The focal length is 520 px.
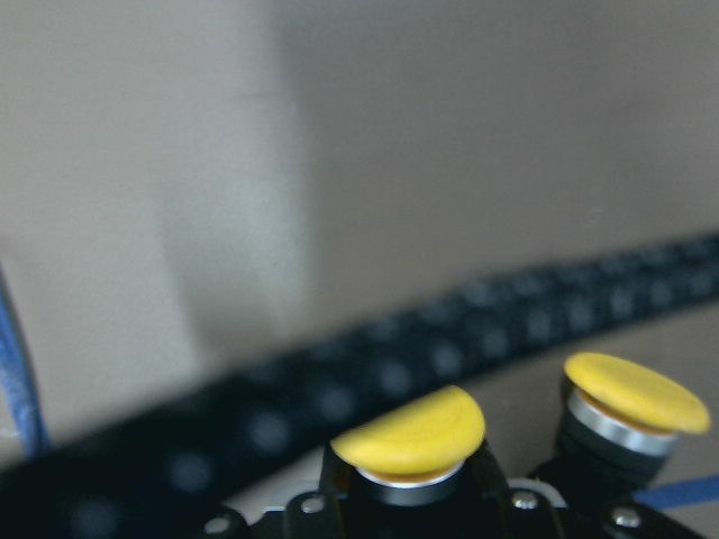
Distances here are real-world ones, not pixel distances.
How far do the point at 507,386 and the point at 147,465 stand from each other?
11.0cm

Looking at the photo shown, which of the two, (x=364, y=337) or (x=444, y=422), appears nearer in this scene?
(x=444, y=422)

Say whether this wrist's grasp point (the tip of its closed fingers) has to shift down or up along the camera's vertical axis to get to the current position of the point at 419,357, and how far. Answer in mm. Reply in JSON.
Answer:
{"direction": "up", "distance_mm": 32}

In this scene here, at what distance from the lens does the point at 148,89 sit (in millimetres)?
153

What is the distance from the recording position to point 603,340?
0.556 feet

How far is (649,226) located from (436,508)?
0.110 m

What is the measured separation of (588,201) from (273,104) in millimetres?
99

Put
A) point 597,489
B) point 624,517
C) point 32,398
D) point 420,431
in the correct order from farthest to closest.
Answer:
1. point 32,398
2. point 597,489
3. point 420,431
4. point 624,517

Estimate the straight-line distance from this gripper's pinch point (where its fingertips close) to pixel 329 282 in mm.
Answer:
59

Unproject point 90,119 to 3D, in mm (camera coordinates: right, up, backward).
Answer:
(-80, 45, -154)

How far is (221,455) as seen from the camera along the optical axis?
0.411 feet

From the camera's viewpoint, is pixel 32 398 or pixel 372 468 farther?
pixel 32 398

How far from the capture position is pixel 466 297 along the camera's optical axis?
0.541ft

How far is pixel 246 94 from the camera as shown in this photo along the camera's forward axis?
15.3 centimetres

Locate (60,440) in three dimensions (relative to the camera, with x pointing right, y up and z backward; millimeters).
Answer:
(-100, -56, -172)

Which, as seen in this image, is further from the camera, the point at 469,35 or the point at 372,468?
the point at 469,35

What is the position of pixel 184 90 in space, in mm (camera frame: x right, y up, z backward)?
(-52, 53, -153)

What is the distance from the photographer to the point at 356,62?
152 millimetres

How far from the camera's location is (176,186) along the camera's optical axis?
0.518ft

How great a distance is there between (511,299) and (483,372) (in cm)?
2.5

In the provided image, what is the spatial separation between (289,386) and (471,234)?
71 millimetres

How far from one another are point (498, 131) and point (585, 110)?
2.7cm

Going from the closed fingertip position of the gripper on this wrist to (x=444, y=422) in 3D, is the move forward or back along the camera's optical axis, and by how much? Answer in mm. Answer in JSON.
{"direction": "back", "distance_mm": 38}

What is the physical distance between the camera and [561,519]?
0.102 meters

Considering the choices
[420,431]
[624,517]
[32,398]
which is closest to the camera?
[624,517]

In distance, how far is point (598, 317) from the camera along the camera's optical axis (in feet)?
0.550

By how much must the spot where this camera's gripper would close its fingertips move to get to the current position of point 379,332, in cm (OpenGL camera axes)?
(-0.7, 3.8, -0.1)
